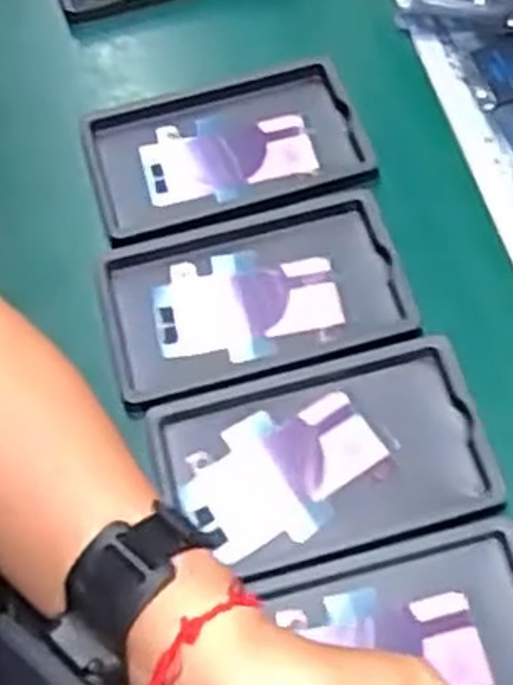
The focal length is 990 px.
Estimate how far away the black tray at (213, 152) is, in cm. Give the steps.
Edges: (92, 183), (356, 115)
Actual size: about 16.3 cm
Apparent size = sqrt((356 - 92)^2 + (183 - 115)^2) = 273 px
Depth = focal length * actual size / apparent size = 990 * 16.3 / 273 = 59.1 cm
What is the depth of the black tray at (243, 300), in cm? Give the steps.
Edges: (109, 335), (397, 256)
Actual size: about 16.1 cm
Apparent size = sqrt((397 - 109)^2 + (335 - 256)^2) = 299 px
Depth = focal length * actual size / apparent size = 990 * 16.1 / 299 = 53.3 cm
